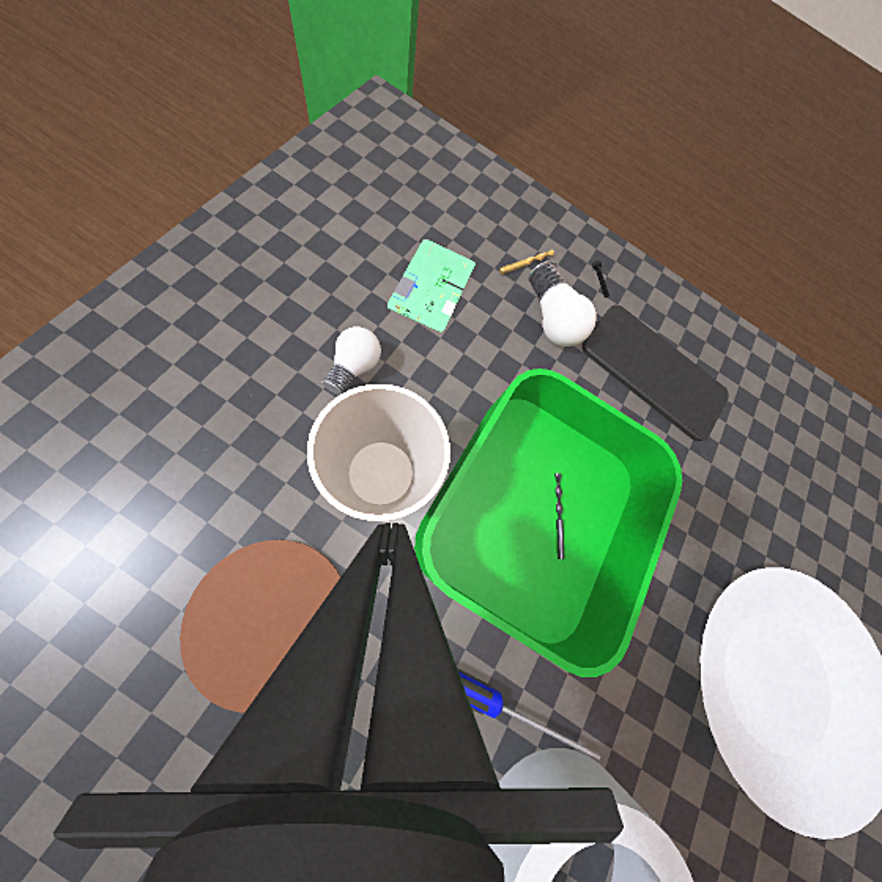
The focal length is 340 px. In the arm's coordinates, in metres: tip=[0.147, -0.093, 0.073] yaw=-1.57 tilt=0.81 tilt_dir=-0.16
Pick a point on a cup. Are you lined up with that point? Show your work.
Cup: pixel (378, 452)
Spot straight below the gripper: (387, 531)
Gap right in the picture ≈ -0.009 m
Gap up in the picture ≈ 0.057 m
Picture right, in the arm's axes = (cos(yaw), sin(yaw)) = (cos(-1.57), sin(-1.57)) = (0.001, -1.000)
Picture up, in the arm's axes = (-sin(yaw), cos(yaw)) = (1.000, 0.001)
Move = gap right × picture right + gap up × picture up = -0.009 × (0.001, -1.000) + 0.057 × (1.000, 0.001) = (0.057, 0.009) m
Goal = tip + move = (0.147, -0.093) + (0.057, 0.009) = (0.204, -0.084) m
Length of the move = √(0.057² + 0.009²) = 0.058 m
Lined up (within 0.02 m)? 0.058 ≥ 0.02, so no
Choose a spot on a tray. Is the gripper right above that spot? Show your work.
Tray: pixel (520, 518)
Spot straight below the gripper: (387, 531)
Gap right in the picture ≈ 0.101 m
Gap up in the picture ≈ 0.008 m
Picture right, in the arm's axes = (cos(yaw), sin(yaw)) = (cos(-1.57), sin(-1.57)) = (0.001, -1.000)
Picture up, in the arm's axes = (-sin(yaw), cos(yaw)) = (1.000, 0.001)
Move = gap right × picture right + gap up × picture up = 0.101 × (0.001, -1.000) + 0.008 × (1.000, 0.001) = (0.008, -0.101) m
Goal = tip + move = (0.147, -0.093) + (0.008, -0.101) = (0.155, -0.194) m
Length of the move = √(0.008² + (-0.101)²) = 0.101 m
Lined up (within 0.02 m)? 0.101 ≥ 0.02, so no
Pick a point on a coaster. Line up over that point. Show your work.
Coaster: pixel (251, 618)
Spot straight below the gripper: (387, 531)
Gap right in the picture ≈ -0.084 m
Gap up in the picture ≈ -0.053 m
Picture right, in the arm's axes = (cos(yaw), sin(yaw)) = (cos(-1.57), sin(-1.57)) = (0.001, -1.000)
Picture up, in the arm's axes = (-sin(yaw), cos(yaw)) = (1.000, 0.001)
Move = gap right × picture right + gap up × picture up = -0.084 × (0.001, -1.000) + (-0.053) × (1.000, 0.001) = (-0.053, 0.084) m
Goal = tip + move = (0.147, -0.093) + (-0.053, 0.084) = (0.094, -0.009) m
Length of the move = √((-0.053)² + 0.084²) = 0.099 m
Already lined up (within 0.02 m)? 0.099 ≥ 0.02, so no
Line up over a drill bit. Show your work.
Drill bit: pixel (559, 522)
Spot straight below the gripper: (387, 531)
Gap right in the picture ≈ 0.130 m
Gap up in the picture ≈ 0.006 m
Picture right, in the arm's axes = (cos(yaw), sin(yaw)) = (cos(-1.57), sin(-1.57)) = (0.001, -1.000)
Picture up, in the arm's axes = (-sin(yaw), cos(yaw)) = (1.000, 0.001)
Move = gap right × picture right + gap up × picture up = 0.130 × (0.001, -1.000) + 0.006 × (1.000, 0.001) = (0.006, -0.130) m
Goal = tip + move = (0.147, -0.093) + (0.006, -0.130) = (0.153, -0.223) m
Length of the move = √(0.006² + (-0.130)²) = 0.130 m
Already lined up (within 0.02 m)? 0.130 ≥ 0.02, so no
